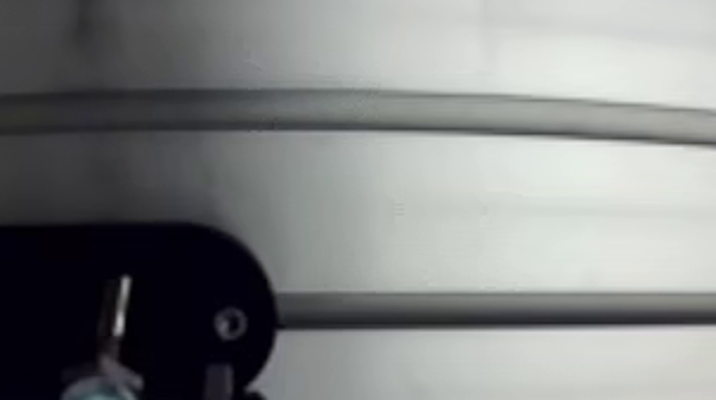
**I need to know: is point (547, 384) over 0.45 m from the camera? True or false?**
false

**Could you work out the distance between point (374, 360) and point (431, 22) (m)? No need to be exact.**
0.09

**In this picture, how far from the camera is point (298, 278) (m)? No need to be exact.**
0.22

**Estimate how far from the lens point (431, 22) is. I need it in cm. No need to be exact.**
22

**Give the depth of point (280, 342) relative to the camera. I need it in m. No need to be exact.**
0.23

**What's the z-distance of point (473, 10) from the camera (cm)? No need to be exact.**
22

